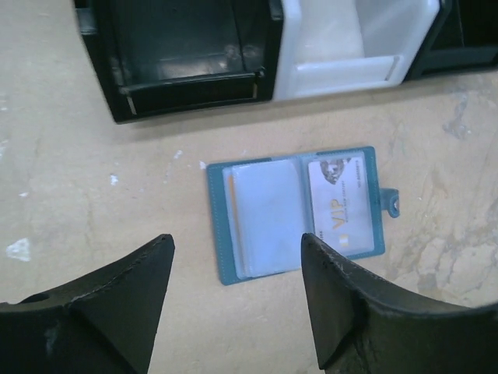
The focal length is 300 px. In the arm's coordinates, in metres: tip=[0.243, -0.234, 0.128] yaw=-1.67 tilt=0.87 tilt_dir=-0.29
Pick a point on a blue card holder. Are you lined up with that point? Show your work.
Blue card holder: pixel (241, 253)
Spot straight below the gripper: (211, 221)
Error right in the image ~ 0.026 m
Error up in the image ~ -0.028 m
Image right, in the arm's axes = (cos(yaw), sin(yaw)) = (cos(-1.67), sin(-1.67)) = (-0.099, -0.995)
Image up, in the arm's axes = (-sin(yaw), cos(yaw)) = (0.995, -0.099)
Move = error right * image right + error up * image up = 0.026 * (-0.099, -0.995) + (-0.028) * (0.995, -0.099) = (-0.030, -0.023) m
New position = tip + move = (0.243, -0.234) + (-0.030, -0.023) = (0.213, -0.257) m
Distance to move = sqrt((-0.030)**2 + (-0.023)**2) = 0.038 m
Lined up (within 0.02 m)? 0.038 >= 0.02, so no
